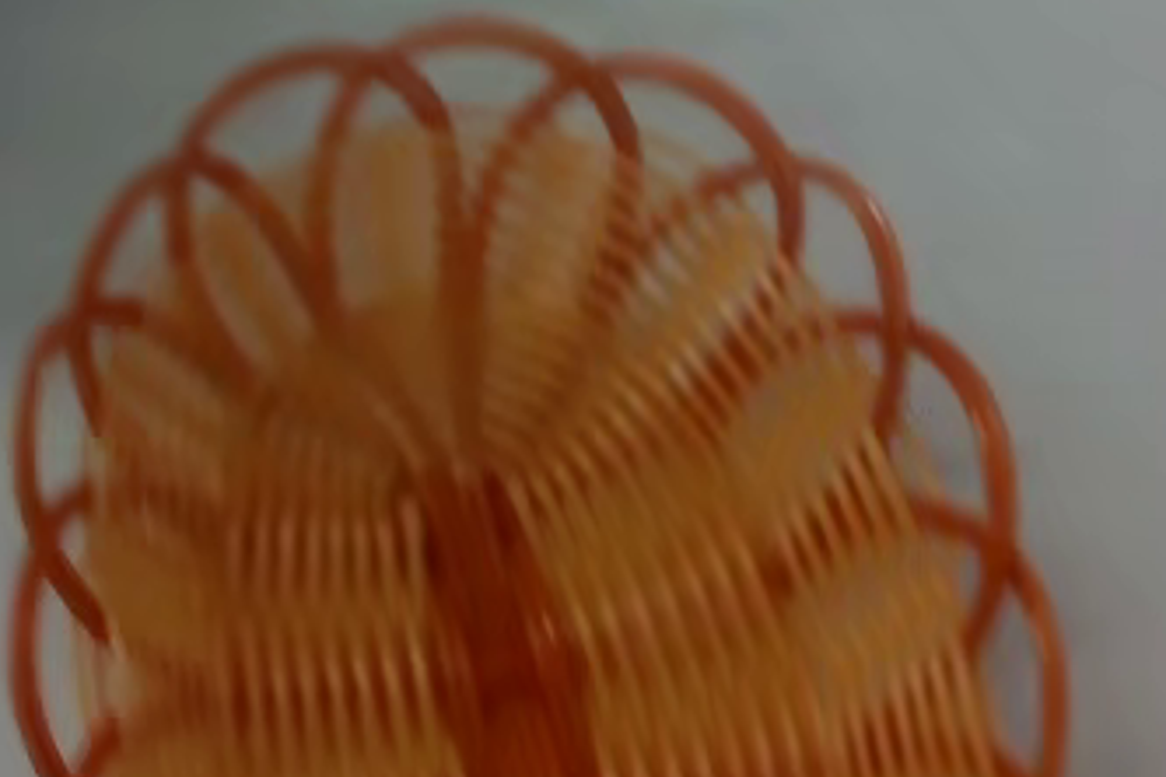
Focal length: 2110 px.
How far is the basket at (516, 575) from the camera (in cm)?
29.4
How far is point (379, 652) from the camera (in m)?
0.290
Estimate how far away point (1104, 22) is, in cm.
34.6
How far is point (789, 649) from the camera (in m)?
0.282
